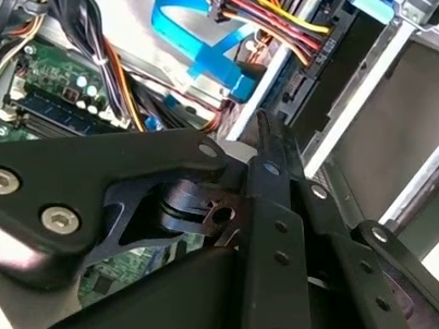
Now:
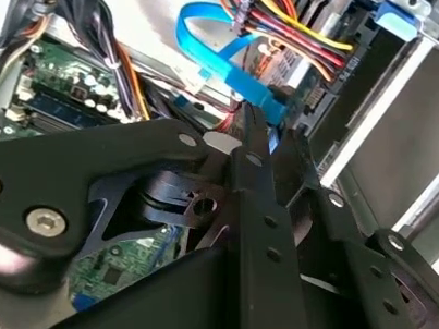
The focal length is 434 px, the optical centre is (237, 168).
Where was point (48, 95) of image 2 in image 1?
[40, 96]
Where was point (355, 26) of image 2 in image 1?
[333, 10]
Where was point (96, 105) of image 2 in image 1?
[87, 106]
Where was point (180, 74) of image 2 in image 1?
[168, 73]
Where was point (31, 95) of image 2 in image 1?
[22, 95]
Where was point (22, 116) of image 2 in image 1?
[13, 116]
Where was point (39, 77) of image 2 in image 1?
[32, 79]
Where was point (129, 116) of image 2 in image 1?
[118, 116]
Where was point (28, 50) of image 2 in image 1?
[22, 51]
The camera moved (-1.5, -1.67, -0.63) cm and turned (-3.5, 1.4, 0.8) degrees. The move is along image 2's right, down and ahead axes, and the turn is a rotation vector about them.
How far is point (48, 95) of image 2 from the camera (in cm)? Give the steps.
In image 1: (40, 96)
Lens distortion: small
Without the rotation = (40, 96) rotated by (3.5, -1.4, -0.8) degrees = (23, 70)
Disparity in x = 23 − 48 = -25 px
Pixels from centre = 23 − 237 = -214 px
Depth = (focal length × move right − pixels from centre × move ahead) / disparity = (434 × (-1.5) − (-214) × (-0.63)) / (-25) = (-651 − 134.82) / (-25) = -785.82 / (-25) = 31.4 cm
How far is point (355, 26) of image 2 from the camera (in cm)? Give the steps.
In image 1: (333, 10)
Lens distortion: small
Without the rotation = (333, 10) rotated by (3.5, -1.4, -0.8) degrees = (322, -21)
Disparity in y = -21 − 26 = -47 px
Pixels from centre = -21 − 168 = -189 px
Depth = (focal length × move down − pixels from centre × move ahead) / disparity = (434 × (-1.67) − (-189) × (-0.63)) / (-47) = (-724.78 − 119.07) / (-47) = -843.85 / (-47) = 18.0 cm
